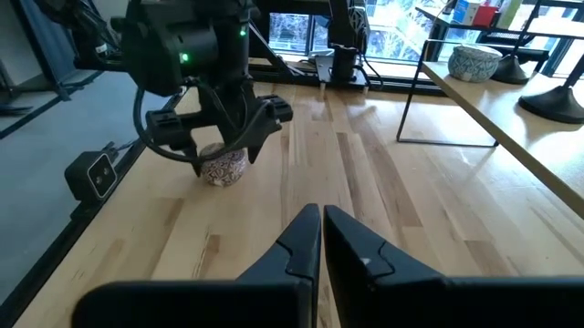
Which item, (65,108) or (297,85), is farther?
(65,108)

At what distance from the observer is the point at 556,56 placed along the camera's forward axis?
10.335ft

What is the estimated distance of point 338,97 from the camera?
27.79 inches

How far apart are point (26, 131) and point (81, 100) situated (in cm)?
48.9

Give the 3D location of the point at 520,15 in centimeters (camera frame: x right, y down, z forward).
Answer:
(170.2, -114.3, 224.9)

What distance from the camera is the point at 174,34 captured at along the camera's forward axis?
0.25 meters

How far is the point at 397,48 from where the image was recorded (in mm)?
3321

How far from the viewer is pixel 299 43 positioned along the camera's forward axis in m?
3.43

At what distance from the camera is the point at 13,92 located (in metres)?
2.22

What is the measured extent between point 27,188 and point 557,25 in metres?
3.87

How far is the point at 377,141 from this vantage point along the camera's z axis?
0.56 metres

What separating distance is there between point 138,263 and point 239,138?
0.17 meters

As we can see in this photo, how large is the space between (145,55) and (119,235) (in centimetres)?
20.9

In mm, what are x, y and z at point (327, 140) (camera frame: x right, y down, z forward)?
(53, -44, 545)

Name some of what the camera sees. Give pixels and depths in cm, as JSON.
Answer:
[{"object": "tin", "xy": [226, 166], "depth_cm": 40.2}]

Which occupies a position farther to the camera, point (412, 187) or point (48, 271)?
point (412, 187)

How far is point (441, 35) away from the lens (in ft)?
8.25
